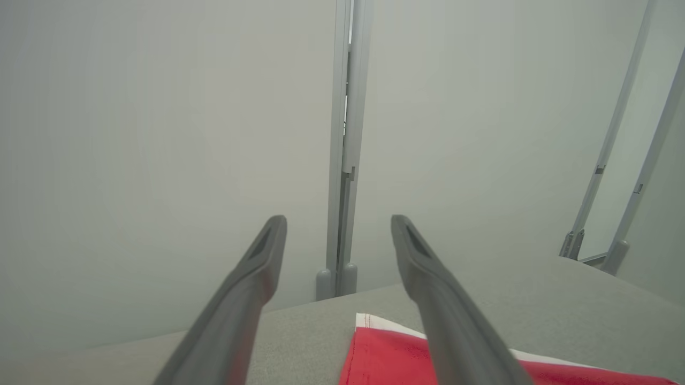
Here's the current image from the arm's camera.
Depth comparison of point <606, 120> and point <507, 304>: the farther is point <606, 120>.
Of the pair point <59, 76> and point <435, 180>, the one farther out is point <435, 180>.
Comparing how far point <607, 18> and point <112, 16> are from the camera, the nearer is point <112, 16>.
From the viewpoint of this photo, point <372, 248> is 684 millimetres away.
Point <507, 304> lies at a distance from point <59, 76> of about 738 millimetres.
